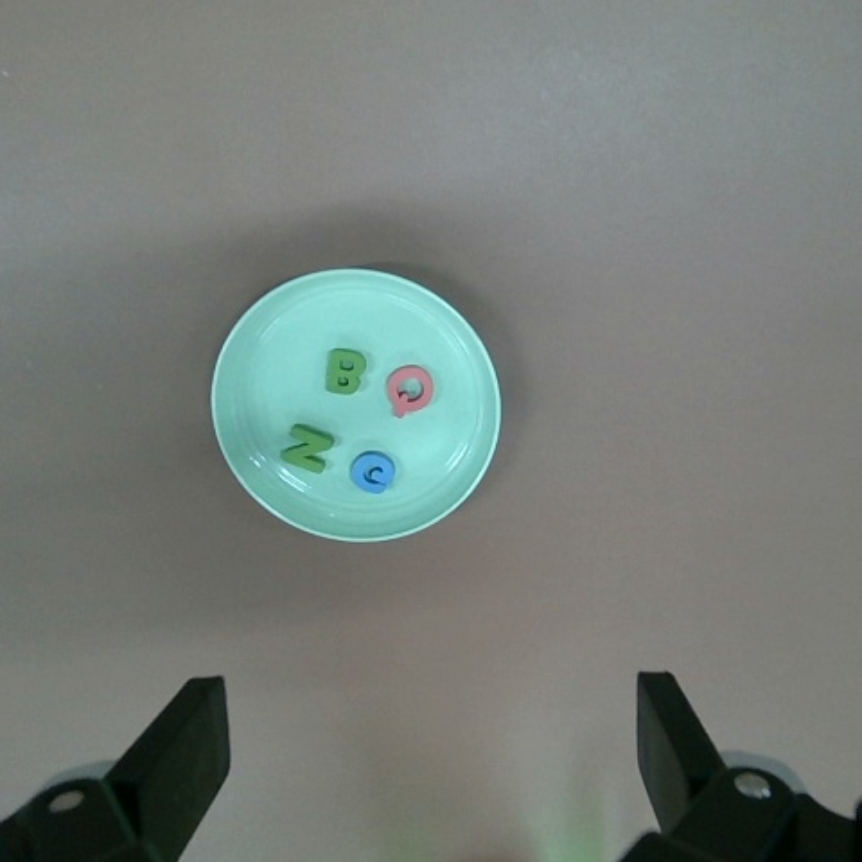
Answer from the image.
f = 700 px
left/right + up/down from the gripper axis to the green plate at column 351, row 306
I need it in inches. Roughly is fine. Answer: Left: 3 in, then up: 4 in.
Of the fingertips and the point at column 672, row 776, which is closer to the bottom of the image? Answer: The point at column 672, row 776.
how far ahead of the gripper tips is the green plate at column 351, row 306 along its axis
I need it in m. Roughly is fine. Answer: 0.33 m.
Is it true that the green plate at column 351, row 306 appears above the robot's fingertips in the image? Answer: Yes.
